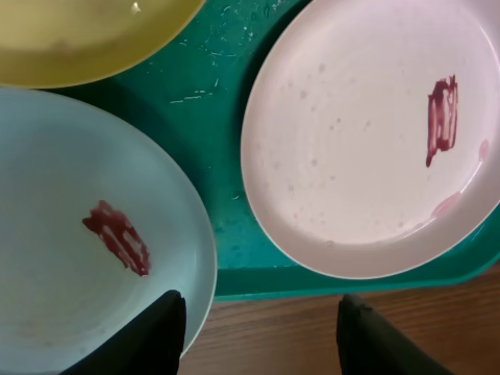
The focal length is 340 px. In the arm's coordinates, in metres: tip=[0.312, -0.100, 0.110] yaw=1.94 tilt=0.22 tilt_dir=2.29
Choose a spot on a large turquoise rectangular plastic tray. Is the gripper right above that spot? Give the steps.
Large turquoise rectangular plastic tray: at (239, 255)
Going straight down, the gripper lands at: (220, 173)
Offset right in the image ≈ 0.011 m
Offset up in the image ≈ -0.059 m
Image right, in the arm's axes = (cos(yaw), sin(yaw)) = (cos(1.94), sin(1.94)) = (-0.361, 0.933)
Image up, in the arm's axes = (-sin(yaw), cos(yaw)) = (-0.933, -0.361)
Move = offset right × image right + offset up × image up = 0.011 × (-0.361, 0.933) + (-0.059) × (-0.933, -0.361) = (0.051, 0.032) m
Target = tip + move = (0.312, -0.100) + (0.051, 0.032) = (0.363, -0.068) m
Distance to move = √(0.051² + 0.032²) = 0.060 m
Lined up (within 0.02 m)? 0.060 ≥ 0.02, so no
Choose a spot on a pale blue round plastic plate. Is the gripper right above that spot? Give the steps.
Pale blue round plastic plate: at (21, 250)
Going straight down, the gripper lands at: (220, 173)
Offset right in the image ≈ -0.110 m
Offset up in the image ≈ -0.034 m
Image right, in the arm's axes = (cos(yaw), sin(yaw)) = (cos(1.94), sin(1.94)) = (-0.361, 0.933)
Image up, in the arm's axes = (-sin(yaw), cos(yaw)) = (-0.933, -0.361)
Move = offset right × image right + offset up × image up = -0.110 × (-0.361, 0.933) + (-0.034) × (-0.933, -0.361) = (0.071, -0.090) m
Target = tip + move = (0.312, -0.100) + (0.071, -0.090) = (0.383, -0.190) m
Distance to move = √(0.071² + (-0.090)²) = 0.115 m
Lined up (within 0.02 m)? 0.115 ≥ 0.02, so no
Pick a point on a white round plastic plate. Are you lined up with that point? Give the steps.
White round plastic plate: at (365, 146)
Going straight down, the gripper lands at: (220, 173)
Offset right in the image ≈ 0.090 m
Offset up in the image ≈ 0.014 m
Image right, in the arm's axes = (cos(yaw), sin(yaw)) = (cos(1.94), sin(1.94)) = (-0.361, 0.933)
Image up, in the arm's axes = (-sin(yaw), cos(yaw)) = (-0.933, -0.361)
Move = offset right × image right + offset up × image up = 0.090 × (-0.361, 0.933) + 0.014 × (-0.933, -0.361) = (-0.046, 0.079) m
Target = tip + move = (0.312, -0.100) + (-0.046, 0.079) = (0.266, -0.021) m
Distance to move = √((-0.046)² + 0.079²) = 0.091 m
Lined up (within 0.02 m)? 0.091 ≥ 0.02, so no
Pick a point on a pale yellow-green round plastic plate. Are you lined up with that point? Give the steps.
Pale yellow-green round plastic plate: at (53, 38)
Going straight down, the gripper lands at: (220, 173)
Offset right in the image ≈ -0.075 m
Offset up in the image ≈ 0.073 m
Image right, in the arm's axes = (cos(yaw), sin(yaw)) = (cos(1.94), sin(1.94)) = (-0.361, 0.933)
Image up, in the arm's axes = (-sin(yaw), cos(yaw)) = (-0.933, -0.361)
Move = offset right × image right + offset up × image up = -0.075 × (-0.361, 0.933) + 0.073 × (-0.933, -0.361) = (-0.041, -0.096) m
Target = tip + move = (0.312, -0.100) + (-0.041, -0.096) = (0.271, -0.196) m
Distance to move = √((-0.041)² + (-0.096)²) = 0.104 m
Lined up (within 0.02 m)? 0.104 ≥ 0.02, so no
